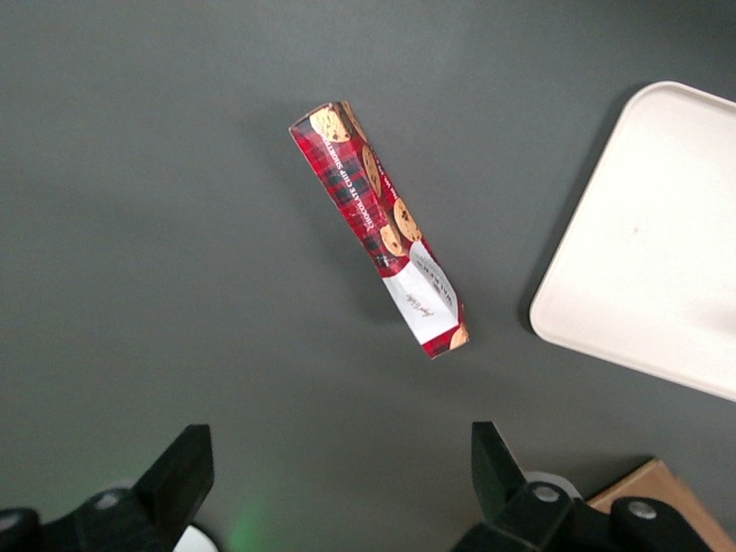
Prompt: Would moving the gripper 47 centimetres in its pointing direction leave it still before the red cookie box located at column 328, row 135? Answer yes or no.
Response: No.

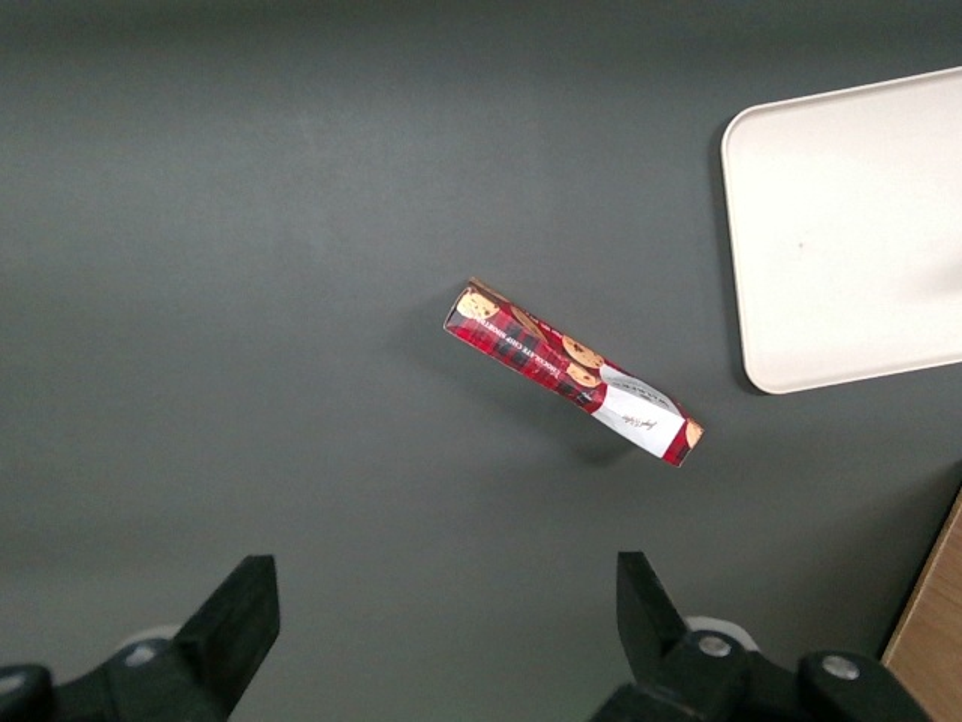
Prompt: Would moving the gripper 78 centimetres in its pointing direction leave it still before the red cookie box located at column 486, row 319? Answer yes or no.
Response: No.

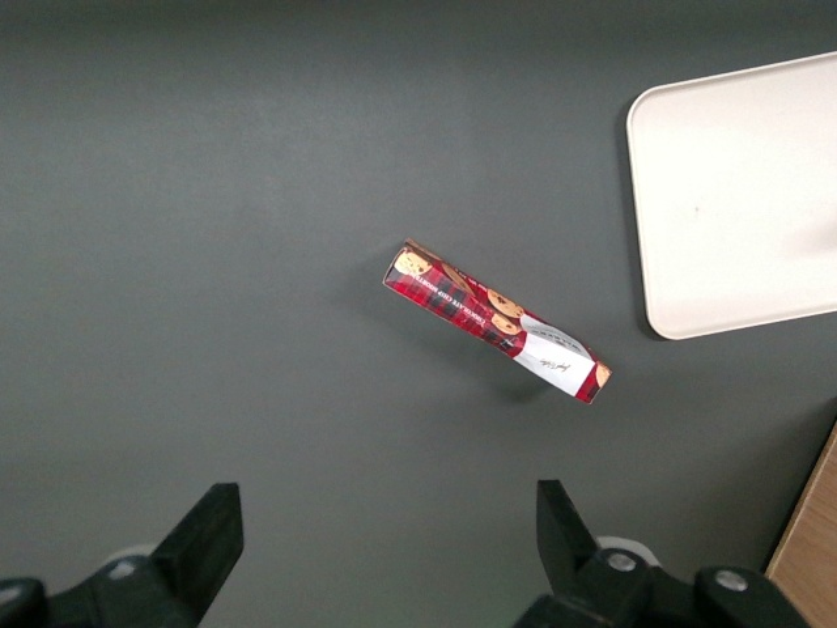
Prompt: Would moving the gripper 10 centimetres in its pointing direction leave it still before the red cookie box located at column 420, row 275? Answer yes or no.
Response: Yes.

